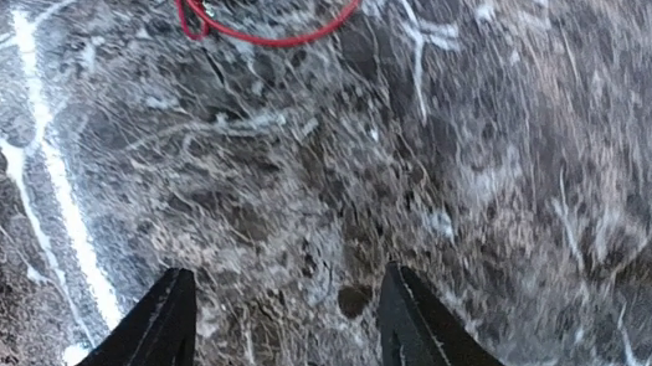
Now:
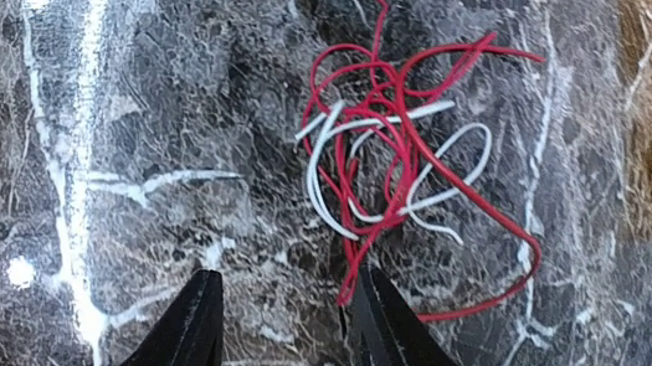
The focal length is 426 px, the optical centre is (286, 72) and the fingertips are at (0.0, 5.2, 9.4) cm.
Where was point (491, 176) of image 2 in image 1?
out of view
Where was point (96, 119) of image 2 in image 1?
out of view
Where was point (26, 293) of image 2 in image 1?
out of view
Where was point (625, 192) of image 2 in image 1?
out of view
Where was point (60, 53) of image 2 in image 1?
out of view
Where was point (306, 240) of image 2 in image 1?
[158, 13]
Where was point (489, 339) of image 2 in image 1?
[381, 49]
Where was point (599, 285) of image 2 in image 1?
out of view
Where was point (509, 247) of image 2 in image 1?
out of view
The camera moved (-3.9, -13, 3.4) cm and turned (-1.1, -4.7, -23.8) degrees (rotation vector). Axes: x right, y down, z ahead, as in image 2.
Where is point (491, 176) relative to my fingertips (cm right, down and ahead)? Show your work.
Match in image 1: out of view, so can't triangulate
Estimated depth ≈ 19.7 cm
Right of the camera ≈ 10.5 cm
Down from the camera ≈ 5.3 cm
From the fingertips = (right, down, depth) - fingertips = (10.5, 5.3, 19.7) - (0.0, 5.2, 9.4) = (10.5, 0.1, 10.3) cm
Would closing now pinch that exact spot? no
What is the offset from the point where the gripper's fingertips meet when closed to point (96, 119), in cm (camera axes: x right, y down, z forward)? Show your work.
Match in image 1: out of view, so can't triangulate
Estimated depth ≈ 18.5 cm
Right of the camera ≈ -8.9 cm
Down from the camera ≈ 2.2 cm
From the fingertips = (right, down, depth) - fingertips = (-8.9, 2.2, 18.5) - (0.0, 5.2, 9.4) = (-8.9, -3.0, 9.1) cm
Would closing now pinch that exact spot? no
